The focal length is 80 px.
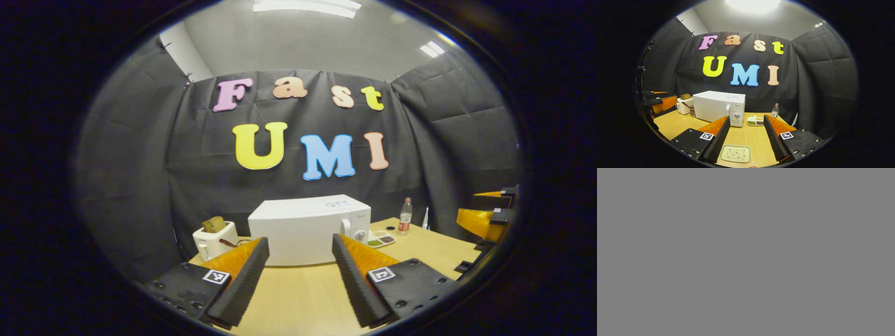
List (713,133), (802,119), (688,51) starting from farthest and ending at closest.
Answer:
(688,51) > (802,119) > (713,133)

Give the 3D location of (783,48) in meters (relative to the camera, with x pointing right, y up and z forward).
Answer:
(0.551, 0.618, 0.865)

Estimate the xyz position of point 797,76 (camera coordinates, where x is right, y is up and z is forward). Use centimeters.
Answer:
(69.3, 13.3, 82.8)

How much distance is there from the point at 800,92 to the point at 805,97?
10.4 cm

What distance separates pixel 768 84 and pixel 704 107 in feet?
2.46

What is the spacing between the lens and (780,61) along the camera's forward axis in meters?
0.88

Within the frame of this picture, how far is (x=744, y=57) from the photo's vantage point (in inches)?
34.48

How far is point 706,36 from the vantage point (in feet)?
2.76

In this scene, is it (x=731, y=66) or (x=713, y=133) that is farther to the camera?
(x=731, y=66)

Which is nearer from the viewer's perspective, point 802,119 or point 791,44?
point 802,119

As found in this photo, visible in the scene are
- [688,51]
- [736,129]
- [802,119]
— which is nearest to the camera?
[736,129]

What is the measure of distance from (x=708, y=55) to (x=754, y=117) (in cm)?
105.0

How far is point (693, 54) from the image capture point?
82.9cm

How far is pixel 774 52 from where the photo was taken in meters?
0.87

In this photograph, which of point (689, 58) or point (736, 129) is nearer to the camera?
point (736, 129)

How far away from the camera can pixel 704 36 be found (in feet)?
2.75

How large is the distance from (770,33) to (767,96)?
3.721 feet

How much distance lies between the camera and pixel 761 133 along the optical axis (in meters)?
0.42

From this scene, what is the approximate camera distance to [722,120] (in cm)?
12.2

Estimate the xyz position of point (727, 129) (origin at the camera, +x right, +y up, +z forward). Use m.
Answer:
(-0.034, -0.093, 0.114)

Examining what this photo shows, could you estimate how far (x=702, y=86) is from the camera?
86.8cm

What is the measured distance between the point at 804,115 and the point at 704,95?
1.08 m

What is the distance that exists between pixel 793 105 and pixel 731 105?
899 mm
